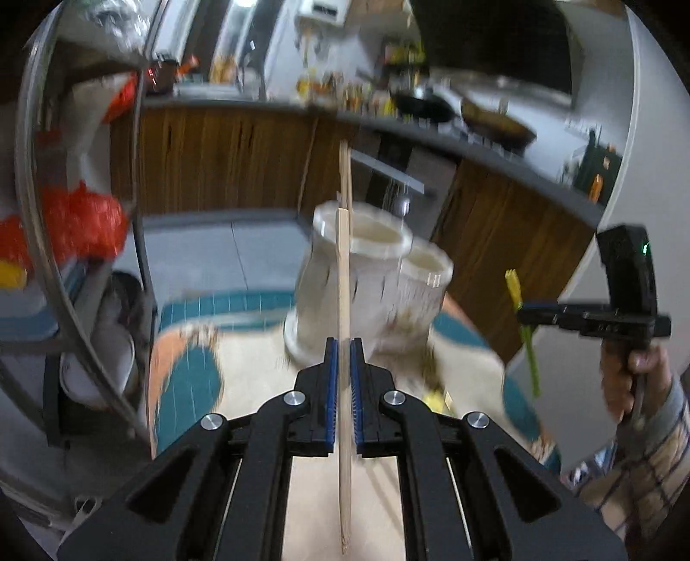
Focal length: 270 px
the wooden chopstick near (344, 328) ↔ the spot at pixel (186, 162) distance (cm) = 152
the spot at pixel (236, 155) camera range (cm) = 130
